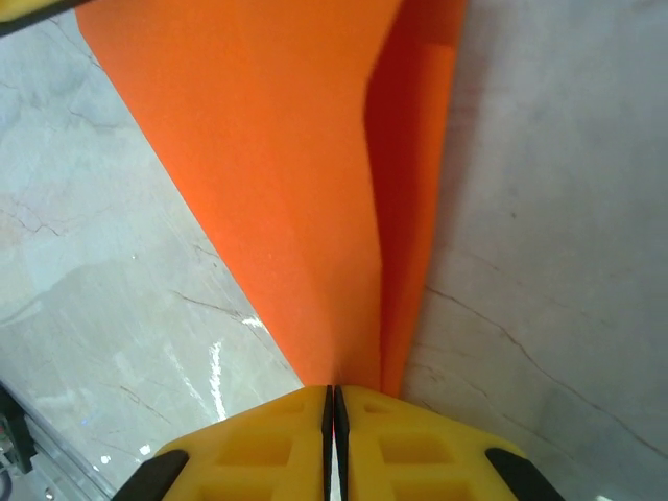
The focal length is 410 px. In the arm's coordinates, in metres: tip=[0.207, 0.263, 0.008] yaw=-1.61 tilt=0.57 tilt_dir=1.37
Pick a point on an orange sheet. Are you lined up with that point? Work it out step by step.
Orange sheet: at (290, 115)
Spot straight below the gripper: (339, 402)
Offset right in the image ≈ -0.006 m
Offset up in the image ≈ 0.063 m
Image right, in the arm's axes = (cos(yaw), sin(yaw)) = (cos(-1.61), sin(-1.61)) = (-0.039, -0.999)
Image up, in the arm's axes = (-sin(yaw), cos(yaw)) = (0.999, -0.039)
Move = offset right × image right + offset up × image up = -0.006 × (-0.039, -0.999) + 0.063 × (0.999, -0.039) = (0.063, 0.004) m
Target = tip + move = (0.207, 0.263) + (0.063, 0.004) = (0.270, 0.267) m
Distance to move = √(0.063² + 0.004²) = 0.063 m
Lined up (within 0.02 m)? 0.063 ≥ 0.02, so no
